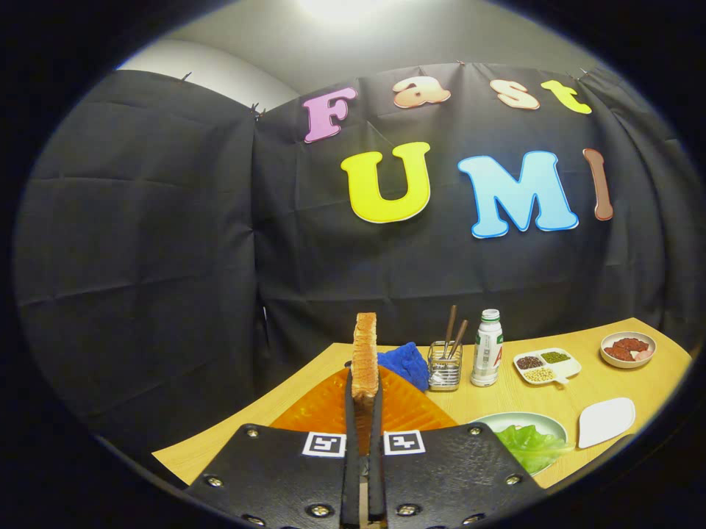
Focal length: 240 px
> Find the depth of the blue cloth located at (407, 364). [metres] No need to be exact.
0.48
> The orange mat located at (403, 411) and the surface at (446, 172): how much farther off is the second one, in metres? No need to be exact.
0.58
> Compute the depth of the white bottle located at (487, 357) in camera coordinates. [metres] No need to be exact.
0.41
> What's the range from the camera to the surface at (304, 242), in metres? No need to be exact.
0.87
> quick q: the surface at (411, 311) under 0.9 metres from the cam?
yes
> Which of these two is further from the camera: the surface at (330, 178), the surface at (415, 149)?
surface at (330, 178)
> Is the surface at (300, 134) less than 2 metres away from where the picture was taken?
yes
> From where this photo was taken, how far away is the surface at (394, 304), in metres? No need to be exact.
0.75
